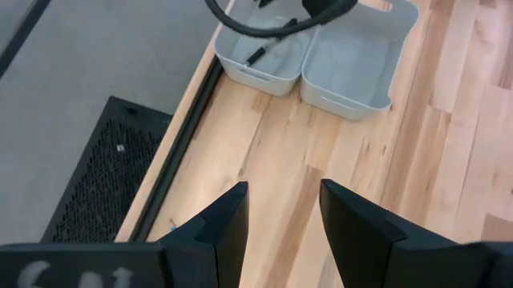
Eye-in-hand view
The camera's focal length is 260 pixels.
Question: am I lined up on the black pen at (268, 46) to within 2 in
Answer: no

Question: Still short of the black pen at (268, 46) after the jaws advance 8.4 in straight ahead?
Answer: yes

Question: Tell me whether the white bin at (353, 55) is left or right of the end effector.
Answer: right

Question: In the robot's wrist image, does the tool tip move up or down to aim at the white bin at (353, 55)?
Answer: up

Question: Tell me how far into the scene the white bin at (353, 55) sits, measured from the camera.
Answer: about 18.5 in

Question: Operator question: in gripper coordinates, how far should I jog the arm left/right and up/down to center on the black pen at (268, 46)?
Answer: right by 0.2 in, then up by 2.6 in

